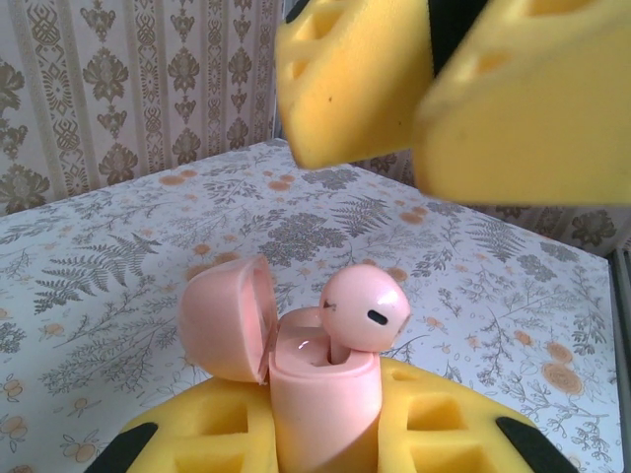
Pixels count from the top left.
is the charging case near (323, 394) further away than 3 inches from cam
No

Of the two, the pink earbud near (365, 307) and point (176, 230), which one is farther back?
Point (176, 230)

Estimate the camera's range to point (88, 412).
11.5 inches

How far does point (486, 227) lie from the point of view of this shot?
26.4 inches

